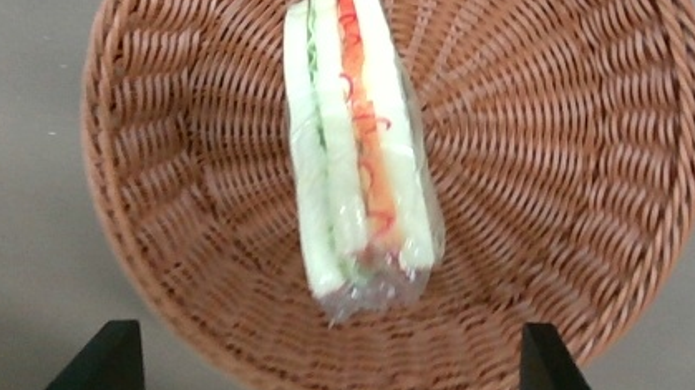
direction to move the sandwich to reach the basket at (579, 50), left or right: right
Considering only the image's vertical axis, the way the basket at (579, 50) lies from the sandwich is up.
